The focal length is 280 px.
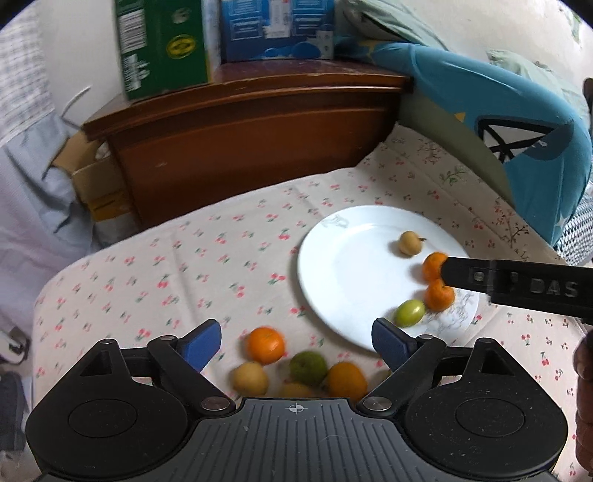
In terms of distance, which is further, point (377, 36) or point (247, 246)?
point (377, 36)

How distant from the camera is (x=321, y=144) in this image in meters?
0.410

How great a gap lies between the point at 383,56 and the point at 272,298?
458mm

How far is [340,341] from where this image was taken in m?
0.241

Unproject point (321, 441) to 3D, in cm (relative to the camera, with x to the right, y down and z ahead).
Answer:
(0.5, 3.9, 4.9)

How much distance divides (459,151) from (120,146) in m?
0.468

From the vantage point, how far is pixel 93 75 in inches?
18.30

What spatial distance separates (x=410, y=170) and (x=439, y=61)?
7.14 inches

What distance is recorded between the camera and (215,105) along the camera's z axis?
1.027 feet

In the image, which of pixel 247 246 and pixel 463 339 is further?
pixel 247 246

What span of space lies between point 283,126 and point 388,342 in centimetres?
34.4

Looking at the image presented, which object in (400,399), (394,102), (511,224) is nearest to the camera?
(400,399)

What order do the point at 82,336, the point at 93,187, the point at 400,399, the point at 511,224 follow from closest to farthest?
1. the point at 400,399
2. the point at 82,336
3. the point at 511,224
4. the point at 93,187

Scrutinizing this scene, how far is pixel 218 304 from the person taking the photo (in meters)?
0.267

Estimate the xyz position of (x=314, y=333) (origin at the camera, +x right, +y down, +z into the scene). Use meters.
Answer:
(0.016, 0.071, 0.247)

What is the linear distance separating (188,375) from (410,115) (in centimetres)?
47.2

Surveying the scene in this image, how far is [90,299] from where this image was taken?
0.262 meters

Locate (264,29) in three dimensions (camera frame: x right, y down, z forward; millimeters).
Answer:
(-68, -468, 426)

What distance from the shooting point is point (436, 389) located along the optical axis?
6.1cm

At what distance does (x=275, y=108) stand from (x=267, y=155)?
0.075 metres

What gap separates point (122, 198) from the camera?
1.575ft

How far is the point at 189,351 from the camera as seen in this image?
0.103 m
